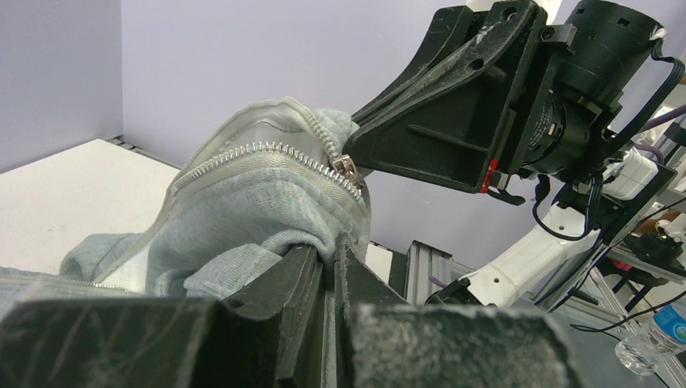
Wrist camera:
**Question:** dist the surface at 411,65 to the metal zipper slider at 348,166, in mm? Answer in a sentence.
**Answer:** Measured point to point, the surface at 411,65 and the metal zipper slider at 348,166 are 90 millimetres apart.

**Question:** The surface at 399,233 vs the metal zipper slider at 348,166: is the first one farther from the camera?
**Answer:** yes

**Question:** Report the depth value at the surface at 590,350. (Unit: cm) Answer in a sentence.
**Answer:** The depth of the surface at 590,350 is 66.4 centimetres.

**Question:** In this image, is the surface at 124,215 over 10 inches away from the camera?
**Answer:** yes

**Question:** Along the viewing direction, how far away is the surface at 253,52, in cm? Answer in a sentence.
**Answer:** Measured from the camera, the surface at 253,52 is 69.0 centimetres away.

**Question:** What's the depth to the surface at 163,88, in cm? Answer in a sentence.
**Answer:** The camera sees the surface at 163,88 at a depth of 76.7 centimetres.

